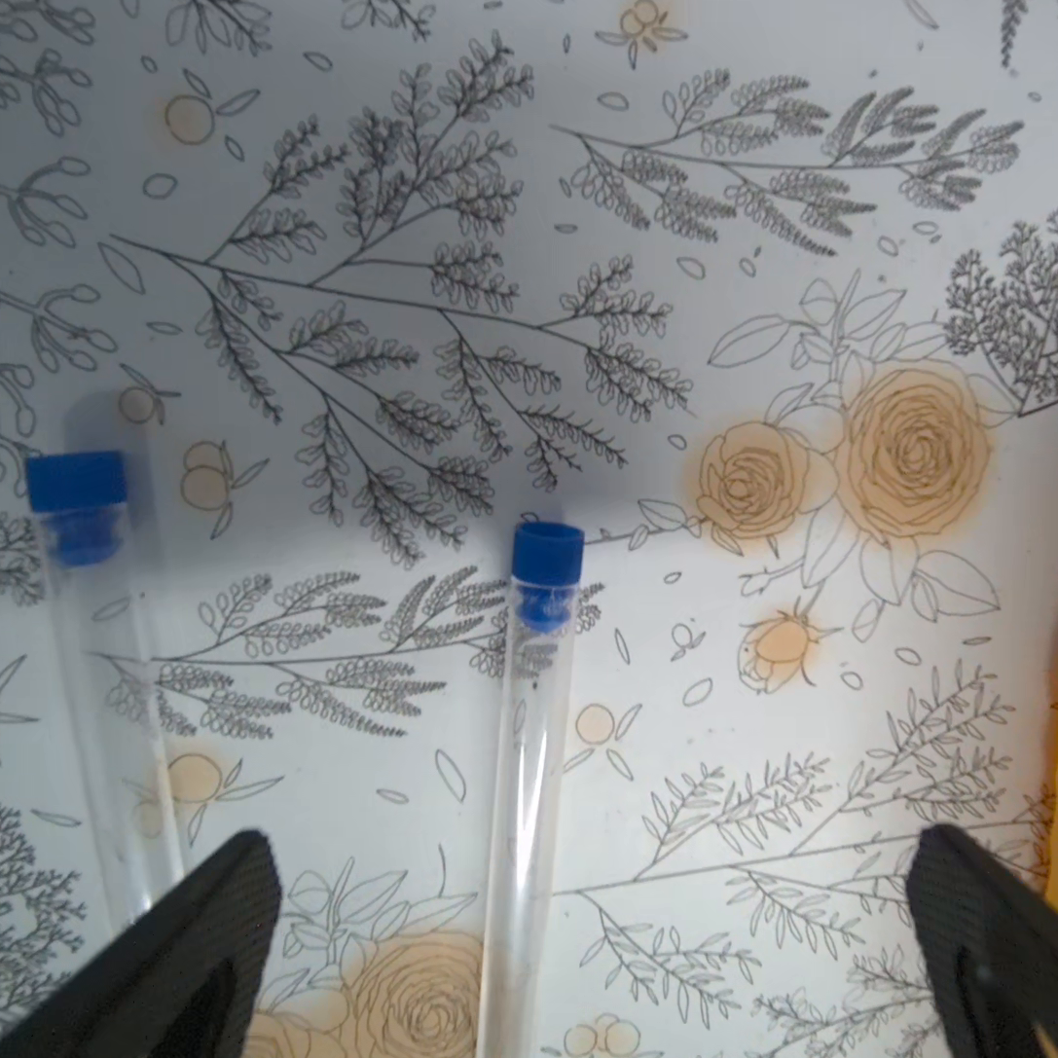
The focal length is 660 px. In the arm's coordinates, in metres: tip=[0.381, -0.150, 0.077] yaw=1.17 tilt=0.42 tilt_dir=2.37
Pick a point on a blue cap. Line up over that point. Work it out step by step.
Blue cap: at (548, 545)
Where the gripper would land: (546, 695)
Offset right in the image ≈ -0.001 m
Offset up in the image ≈ 0.035 m
Image right, in the arm's axes = (cos(yaw), sin(yaw)) = (cos(1.17), sin(1.17)) = (0.390, 0.921)
Image up, in the arm's axes = (-sin(yaw), cos(yaw)) = (-0.921, 0.390)
Move = offset right × image right + offset up × image up = -0.001 × (0.390, 0.921) + 0.035 × (-0.921, 0.390) = (-0.033, 0.013) m
Target = tip + move = (0.381, -0.150) + (-0.033, 0.013) = (0.348, -0.137) m
Length of the move = √((-0.033)² + 0.013²) = 0.035 m
Lined up to begin with (within 0.02 m)? 0.035 ≥ 0.02, so no
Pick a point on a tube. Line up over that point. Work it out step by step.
Tube: at (74, 484)
Where the gripper would land: (546, 695)
Offset right in the image ≈ -0.090 m
Offset up in the image ≈ 0.048 m
Image right, in the arm's axes = (cos(yaw), sin(yaw)) = (cos(1.17), sin(1.17)) = (0.390, 0.921)
Image up, in the arm's axes = (-sin(yaw), cos(yaw)) = (-0.921, 0.390)
Move = offset right × image right + offset up × image up = -0.090 × (0.390, 0.921) + 0.048 × (-0.921, 0.390) = (-0.079, -0.064) m
Target = tip + move = (0.381, -0.150) + (-0.079, -0.064) = (0.302, -0.214) m
Length of the move = √((-0.079)² + (-0.064)²) = 0.102 m
Lined up to begin with (within 0.02 m)? 0.102 ≥ 0.02, so no
